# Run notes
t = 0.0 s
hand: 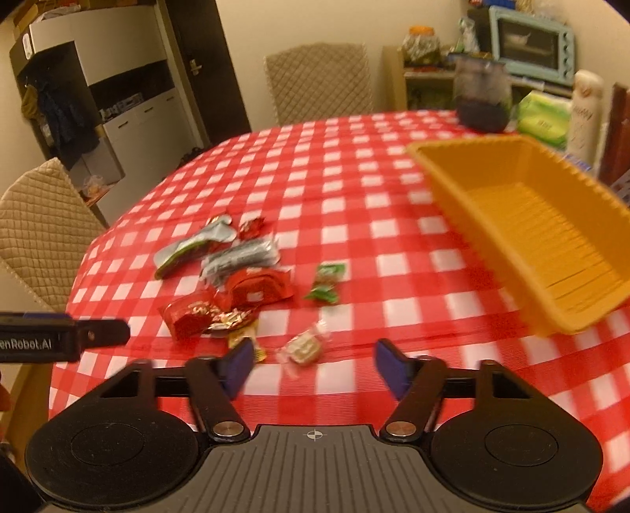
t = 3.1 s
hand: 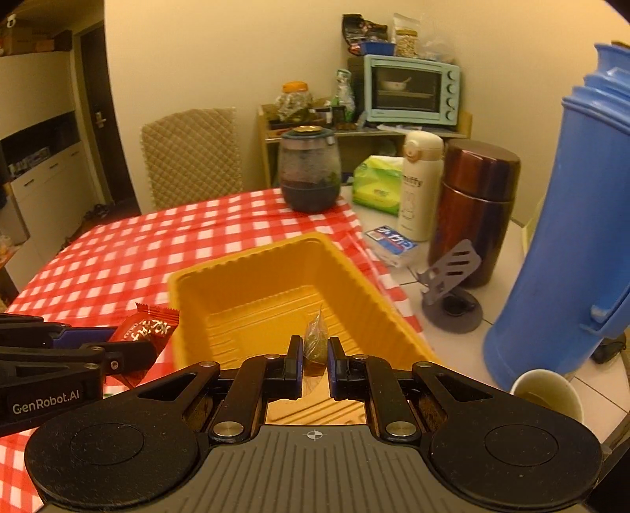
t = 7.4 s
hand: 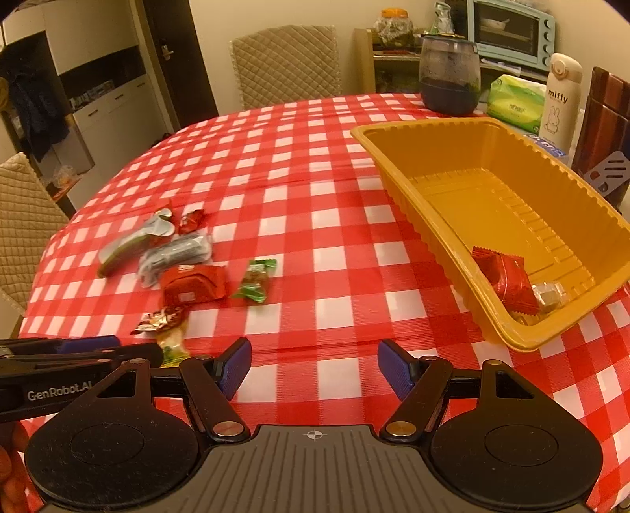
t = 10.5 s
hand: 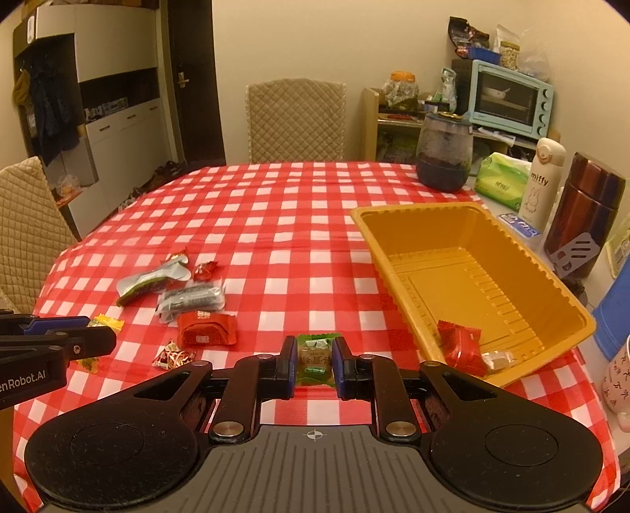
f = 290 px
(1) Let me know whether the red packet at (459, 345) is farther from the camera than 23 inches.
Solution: no
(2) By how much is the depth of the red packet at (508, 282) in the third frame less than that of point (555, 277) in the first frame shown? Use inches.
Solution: 1.6
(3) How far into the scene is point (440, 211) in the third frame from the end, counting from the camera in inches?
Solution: 15.1
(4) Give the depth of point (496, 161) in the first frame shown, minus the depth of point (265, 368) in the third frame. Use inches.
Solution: 4.8
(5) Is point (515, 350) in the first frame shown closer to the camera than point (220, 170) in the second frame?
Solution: yes
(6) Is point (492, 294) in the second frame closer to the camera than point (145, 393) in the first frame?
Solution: no
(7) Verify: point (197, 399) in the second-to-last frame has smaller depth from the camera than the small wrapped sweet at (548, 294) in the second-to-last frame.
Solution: yes
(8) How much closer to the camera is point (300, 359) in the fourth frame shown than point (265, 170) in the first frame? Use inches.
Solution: 13.9
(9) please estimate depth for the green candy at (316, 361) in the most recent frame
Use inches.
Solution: 4.9
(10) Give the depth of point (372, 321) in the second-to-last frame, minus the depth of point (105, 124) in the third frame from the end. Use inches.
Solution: -79.5
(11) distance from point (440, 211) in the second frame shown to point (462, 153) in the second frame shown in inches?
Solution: 3.7
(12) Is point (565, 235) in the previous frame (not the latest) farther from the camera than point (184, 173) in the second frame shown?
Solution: no
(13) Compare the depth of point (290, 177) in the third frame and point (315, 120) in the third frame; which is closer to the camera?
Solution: point (290, 177) in the third frame
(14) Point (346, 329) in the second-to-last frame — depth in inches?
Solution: 8.2
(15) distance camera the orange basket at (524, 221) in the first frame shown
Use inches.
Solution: 11.0
